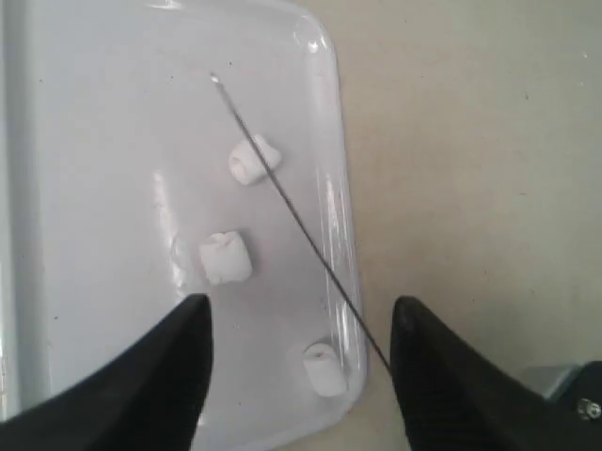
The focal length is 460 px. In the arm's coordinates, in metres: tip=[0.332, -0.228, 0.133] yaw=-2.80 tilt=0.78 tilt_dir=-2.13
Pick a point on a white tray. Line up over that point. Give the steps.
White tray: pixel (122, 133)
Spot straight below the gripper: (130, 291)
Error right in the image: about -0.005 m
Error up in the image: about 0.079 m
Image right, in the arm's axes = (cos(yaw), sin(yaw)) = (cos(-2.80), sin(-2.80)) = (-0.942, -0.335)
Image up, in the arm's axes = (-sin(yaw), cos(yaw)) = (0.335, -0.942)
Move = error right * image right + error up * image up = -0.005 * (-0.942, -0.335) + 0.079 * (0.335, -0.942) = (0.031, -0.073) m
Goal = tip + move = (0.332, -0.228) + (0.031, -0.073) = (0.363, -0.301) m
Distance to move = sqrt(0.031^2 + (-0.073)^2) = 0.079 m
Lined up before moving (within 0.02 m)? 0.079 >= 0.02, so no
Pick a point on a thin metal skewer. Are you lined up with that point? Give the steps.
Thin metal skewer: pixel (220, 86)
Spot straight below the gripper: (130, 291)
Error right in the image: about 0.048 m
Error up in the image: about 0.115 m
Image right, in the arm's axes = (cos(yaw), sin(yaw)) = (cos(-2.80), sin(-2.80)) = (-0.942, -0.335)
Image up, in the arm's axes = (-sin(yaw), cos(yaw)) = (0.335, -0.942)
Move = error right * image right + error up * image up = 0.048 * (-0.942, -0.335) + 0.115 * (0.335, -0.942) = (-0.007, -0.124) m
Goal = tip + move = (0.332, -0.228) + (-0.007, -0.124) = (0.325, -0.352) m
Distance to move = sqrt((-0.007)^2 + (-0.124)^2) = 0.124 m
Lined up (within 0.02 m)? 0.124 >= 0.02, so no
